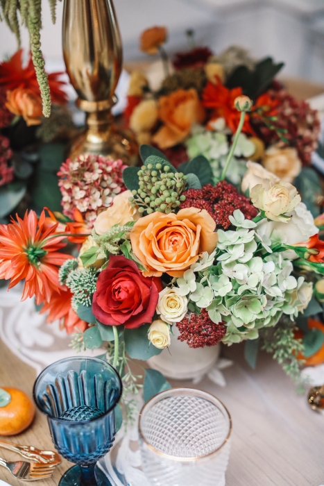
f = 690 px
Estimate the distance between the camera and the orange ranunculus at (173,240). about 711 mm
I'd like the distance from the camera to the white ceramic vase. about 826 mm
Taking depth into account, what's the distance between the gold rim on glass at (184,393) and the white ceramic vase at (184,359)? about 126 mm
How far off is the red flower cluster at (219,202) from whoever took this picture? about 750 mm
Let me check the distance from the red flower cluster at (219,202) to the orange ranunculus at (173,240). about 77 mm
Depth reading at the red rose at (124,295)? about 707 mm
